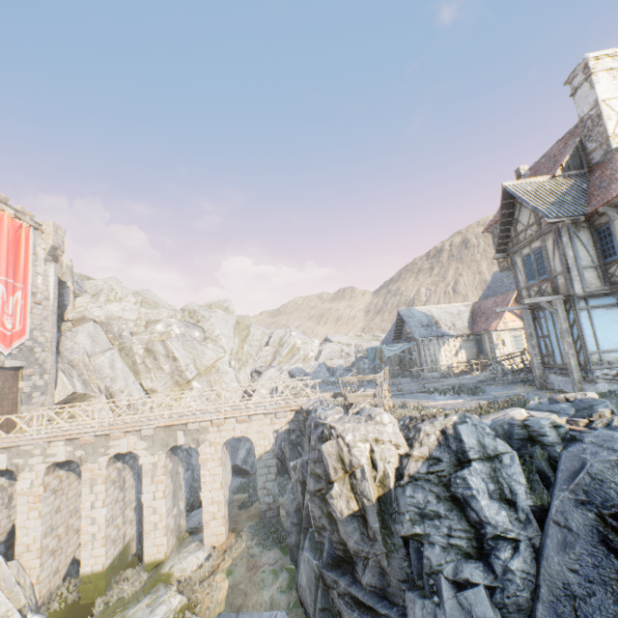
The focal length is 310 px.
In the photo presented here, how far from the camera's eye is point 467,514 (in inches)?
295

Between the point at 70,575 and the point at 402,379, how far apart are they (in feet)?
74.2

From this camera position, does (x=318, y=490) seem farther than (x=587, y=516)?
Yes

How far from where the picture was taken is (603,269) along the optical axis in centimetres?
1208

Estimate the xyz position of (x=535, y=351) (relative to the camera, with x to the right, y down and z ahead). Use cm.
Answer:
(1104, 205, 1506)

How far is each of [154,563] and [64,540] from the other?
5.78 meters

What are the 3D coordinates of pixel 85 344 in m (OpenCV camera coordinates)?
(-20.13, 3.17, 27.83)

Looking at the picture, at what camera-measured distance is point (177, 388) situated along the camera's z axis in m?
32.3

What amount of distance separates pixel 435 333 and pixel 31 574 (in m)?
29.5

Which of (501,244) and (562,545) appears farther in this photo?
(501,244)

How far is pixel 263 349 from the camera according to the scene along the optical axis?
4066cm

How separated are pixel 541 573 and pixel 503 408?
4.81 m

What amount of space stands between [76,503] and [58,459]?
4558mm

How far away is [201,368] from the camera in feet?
114

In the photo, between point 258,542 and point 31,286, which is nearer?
point 258,542

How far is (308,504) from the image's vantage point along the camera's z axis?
1230 cm

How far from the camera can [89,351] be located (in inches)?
1093

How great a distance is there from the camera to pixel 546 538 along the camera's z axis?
21.3 ft

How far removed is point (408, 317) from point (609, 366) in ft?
55.1

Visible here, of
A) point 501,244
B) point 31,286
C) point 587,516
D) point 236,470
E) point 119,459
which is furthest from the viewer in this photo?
point 236,470

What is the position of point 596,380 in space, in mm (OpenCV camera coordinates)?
(11113, 2783, 11953)

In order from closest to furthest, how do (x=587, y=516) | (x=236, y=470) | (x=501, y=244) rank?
1. (x=587, y=516)
2. (x=501, y=244)
3. (x=236, y=470)

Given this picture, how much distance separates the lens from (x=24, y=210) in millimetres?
21156
